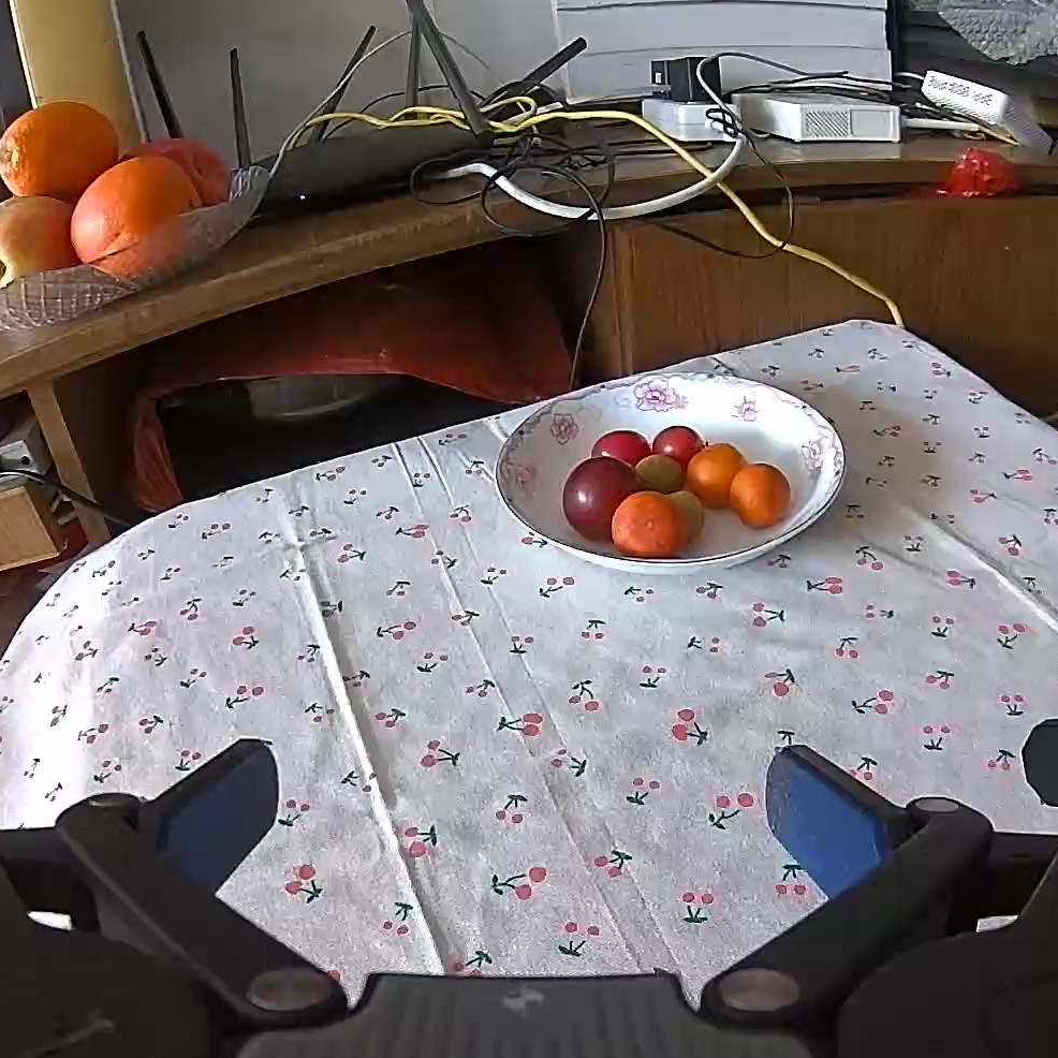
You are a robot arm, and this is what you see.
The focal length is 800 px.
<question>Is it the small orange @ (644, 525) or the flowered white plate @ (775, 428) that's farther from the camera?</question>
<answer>Probably the flowered white plate.</answer>
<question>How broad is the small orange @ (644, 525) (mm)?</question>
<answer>About 32 millimetres, judging by the image.</answer>
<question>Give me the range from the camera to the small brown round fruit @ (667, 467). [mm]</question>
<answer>Looks like 407 millimetres.</answer>
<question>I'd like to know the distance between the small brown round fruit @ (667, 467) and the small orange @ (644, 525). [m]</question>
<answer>That's roughly 0.068 metres.</answer>
